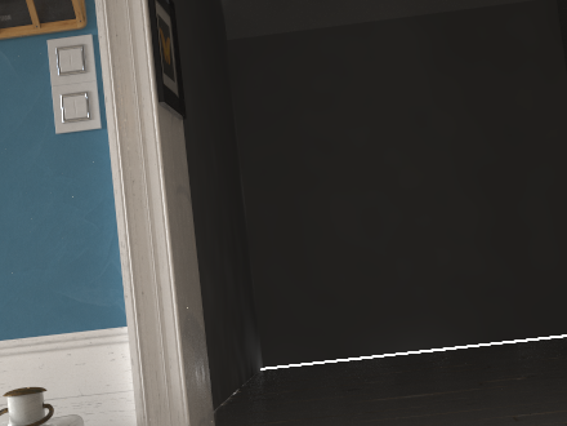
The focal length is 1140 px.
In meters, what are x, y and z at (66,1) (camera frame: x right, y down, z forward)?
(-0.59, -0.57, 3.08)

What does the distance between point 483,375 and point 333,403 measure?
1058 millimetres

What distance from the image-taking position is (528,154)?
891 centimetres

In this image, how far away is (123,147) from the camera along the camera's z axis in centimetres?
301

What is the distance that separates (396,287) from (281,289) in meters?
0.90

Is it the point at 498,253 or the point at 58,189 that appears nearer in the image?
the point at 58,189

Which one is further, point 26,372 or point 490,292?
point 490,292

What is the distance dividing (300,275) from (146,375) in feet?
19.9

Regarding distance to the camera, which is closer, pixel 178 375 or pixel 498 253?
pixel 178 375

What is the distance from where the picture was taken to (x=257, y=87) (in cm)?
911

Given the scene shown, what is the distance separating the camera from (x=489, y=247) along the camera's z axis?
890cm

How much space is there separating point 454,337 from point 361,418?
12.4 ft

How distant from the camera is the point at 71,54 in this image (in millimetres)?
3059

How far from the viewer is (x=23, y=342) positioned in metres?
3.02

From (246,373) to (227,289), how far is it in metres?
0.80

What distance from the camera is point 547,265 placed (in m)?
8.86

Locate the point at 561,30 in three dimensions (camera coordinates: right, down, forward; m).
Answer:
(2.18, -1.43, 8.88)

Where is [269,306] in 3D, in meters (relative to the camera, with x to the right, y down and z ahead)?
(-0.11, 0.73, 9.02)

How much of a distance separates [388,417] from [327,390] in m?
1.53

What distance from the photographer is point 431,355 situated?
327 inches

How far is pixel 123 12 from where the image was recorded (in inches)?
119
